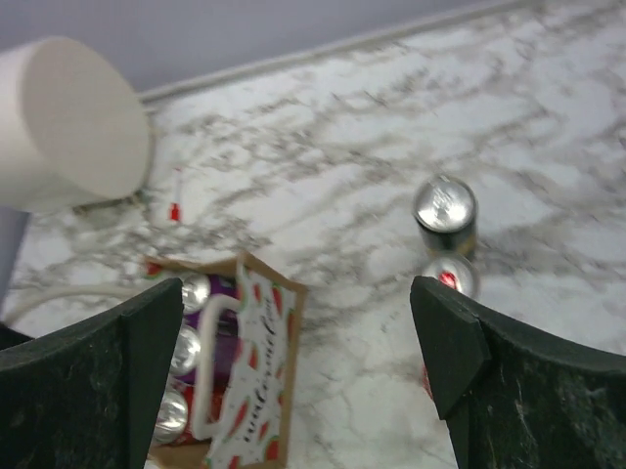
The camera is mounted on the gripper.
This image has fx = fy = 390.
### I'd like the distance from the camera to the canvas bag at column 260, row 386. I need it in millimeters. Tell me briefly.
Looks like 389 millimetres.

### I'd like the distance from the camera to the surface at column 58, row 246. I need it in millimeters. Tell me briefly.
Looks like 710 millimetres.

### I'd like the distance from the camera to the cream cylinder at column 59, row 127. I need it in millimeters. Tell me briefly.
Looks like 523 millimetres.

### I'd like the distance from the camera to the surface at column 543, row 372. I need it in millimeters. Tell me briefly.
Looks like 67 millimetres.

